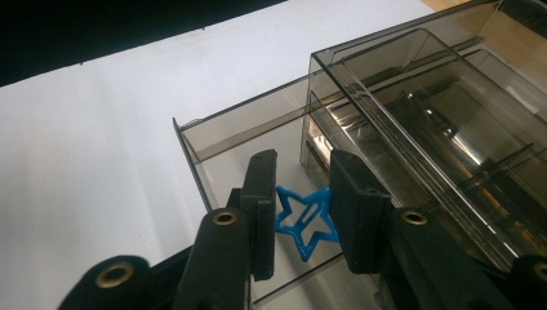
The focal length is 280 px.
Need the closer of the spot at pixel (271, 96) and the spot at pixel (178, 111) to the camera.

the spot at pixel (271, 96)

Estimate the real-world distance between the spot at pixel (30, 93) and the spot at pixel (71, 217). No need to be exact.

6 inches

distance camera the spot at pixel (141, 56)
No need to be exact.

12 inches

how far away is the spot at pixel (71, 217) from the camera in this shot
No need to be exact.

8 inches

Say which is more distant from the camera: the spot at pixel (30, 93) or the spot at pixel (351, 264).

the spot at pixel (30, 93)

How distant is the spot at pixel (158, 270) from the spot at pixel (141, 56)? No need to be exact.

11 inches

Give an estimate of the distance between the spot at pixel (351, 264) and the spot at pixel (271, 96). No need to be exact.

3 inches

